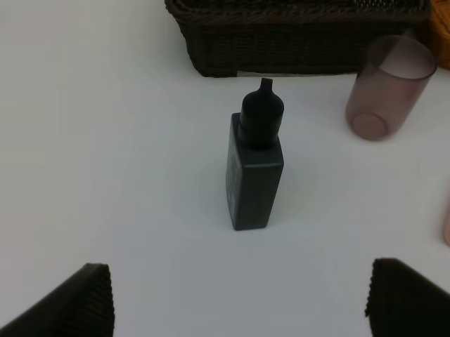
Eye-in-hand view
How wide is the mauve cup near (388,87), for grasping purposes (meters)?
0.066
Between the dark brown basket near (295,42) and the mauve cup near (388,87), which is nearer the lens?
mauve cup
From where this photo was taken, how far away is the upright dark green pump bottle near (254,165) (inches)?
13.0
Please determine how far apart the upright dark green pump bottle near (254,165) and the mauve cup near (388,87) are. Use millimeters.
186
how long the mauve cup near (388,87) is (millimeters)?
116
